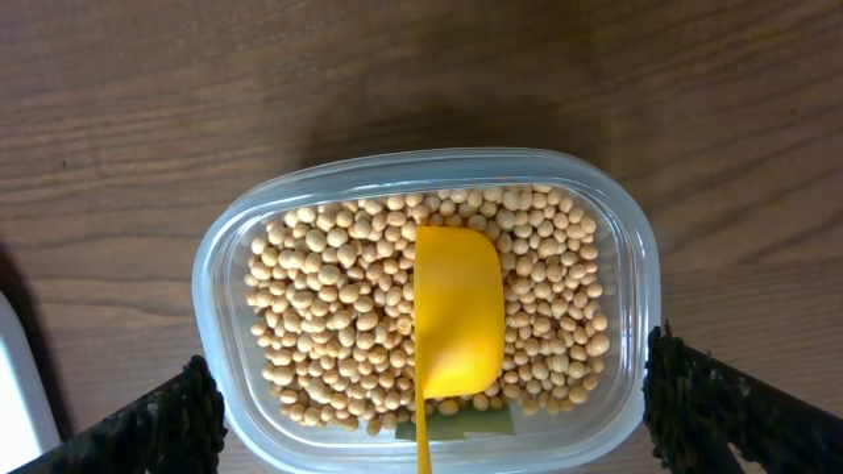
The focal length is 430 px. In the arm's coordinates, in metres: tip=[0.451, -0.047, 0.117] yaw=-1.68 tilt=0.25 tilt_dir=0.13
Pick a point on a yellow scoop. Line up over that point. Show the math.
Yellow scoop: pixel (457, 287)
Spot straight below the gripper: (426, 307)
Gap right in the picture ≈ 0.010 m
Gap up in the picture ≈ 0.006 m
Picture right, in the arm's axes = (cos(yaw), sin(yaw)) = (cos(-1.68), sin(-1.68)) = (-0.109, -0.994)
Picture up, in the arm's axes = (-sin(yaw), cos(yaw)) = (0.994, -0.109)
Move = gap right * picture right + gap up * picture up = 0.010 * (-0.109, -0.994) + 0.006 * (0.994, -0.109) = (0.005, -0.011) m
New position = tip + move = (0.451, -0.047) + (0.005, -0.011) = (0.456, -0.058) m
Length of the move = sqrt(0.005^2 + (-0.011)^2) = 0.012 m
Lined up already (within 0.02 m)? 0.012 < 0.02, so yes
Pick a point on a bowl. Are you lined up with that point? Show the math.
Bowl: pixel (555, 441)
Spot straight below the gripper: (426, 307)
Gap right in the picture ≈ 0.049 m
Gap up in the picture ≈ -0.055 m
Picture right, in the arm's axes = (cos(yaw), sin(yaw)) = (cos(-1.68), sin(-1.68)) = (-0.109, -0.994)
Picture up, in the arm's axes = (-sin(yaw), cos(yaw)) = (0.994, -0.109)
Move = gap right * picture right + gap up * picture up = 0.049 * (-0.109, -0.994) + (-0.055) * (0.994, -0.109) = (-0.060, -0.043) m
New position = tip + move = (0.451, -0.047) + (-0.060, -0.043) = (0.391, -0.090) m
Length of the move = sqrt((-0.060)^2 + (-0.043)^2) = 0.074 m
Lined up (within 0.02 m)? 0.074 >= 0.02, so no
